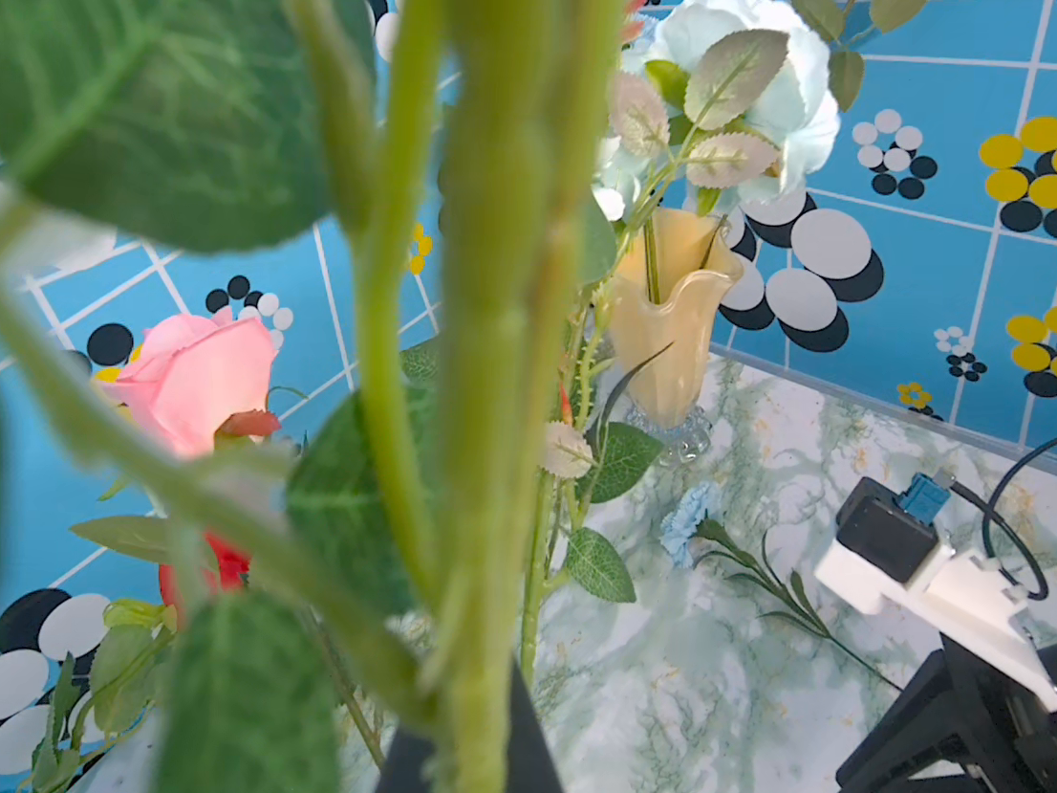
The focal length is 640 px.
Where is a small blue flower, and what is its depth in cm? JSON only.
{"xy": [701, 499], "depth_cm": 57.0}
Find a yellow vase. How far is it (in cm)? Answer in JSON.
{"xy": [706, 268], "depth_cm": 54.7}
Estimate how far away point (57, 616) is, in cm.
53.2
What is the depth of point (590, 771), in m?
0.482
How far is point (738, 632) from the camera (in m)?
0.531
